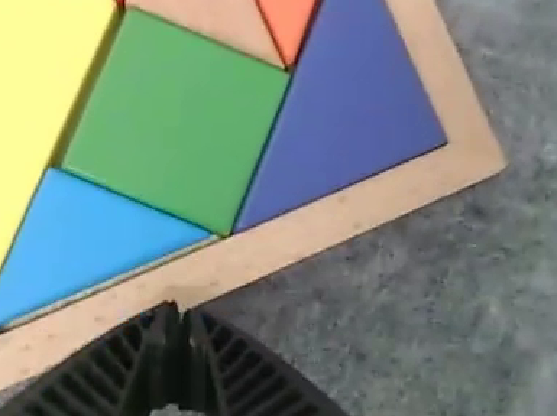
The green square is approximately 3.6 centimetres in width.
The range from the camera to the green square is 13.5 centimetres.
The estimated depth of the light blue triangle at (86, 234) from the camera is 13.1 centimetres.
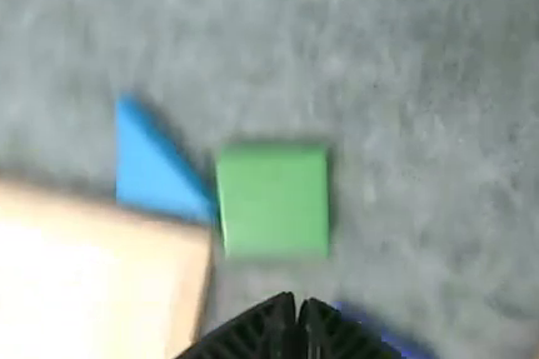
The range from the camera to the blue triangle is 18.2 centimetres.
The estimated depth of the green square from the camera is 18.1 centimetres.
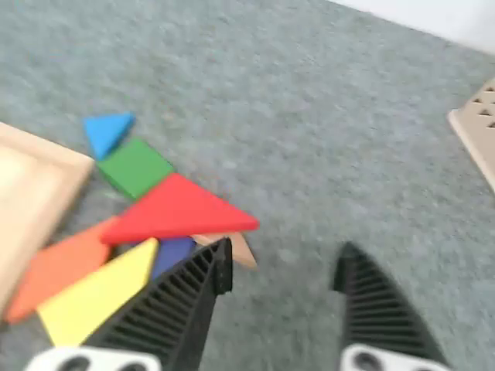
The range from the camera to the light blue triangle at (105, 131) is 22.8 centimetres.
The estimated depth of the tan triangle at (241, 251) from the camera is 22.1 centimetres.
